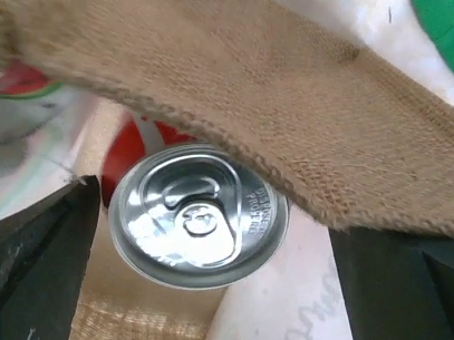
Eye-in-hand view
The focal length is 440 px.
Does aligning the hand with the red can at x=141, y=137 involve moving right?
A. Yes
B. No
B
